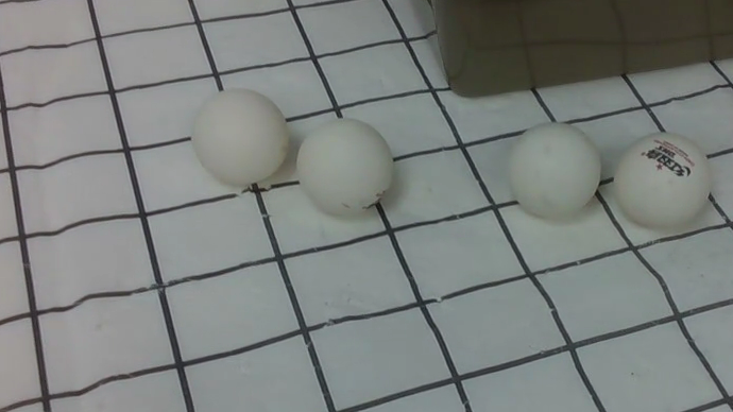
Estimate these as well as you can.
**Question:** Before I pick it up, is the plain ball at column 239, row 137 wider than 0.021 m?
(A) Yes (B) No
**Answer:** A

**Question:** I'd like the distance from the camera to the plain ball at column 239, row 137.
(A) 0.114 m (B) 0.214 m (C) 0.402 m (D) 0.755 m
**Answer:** C

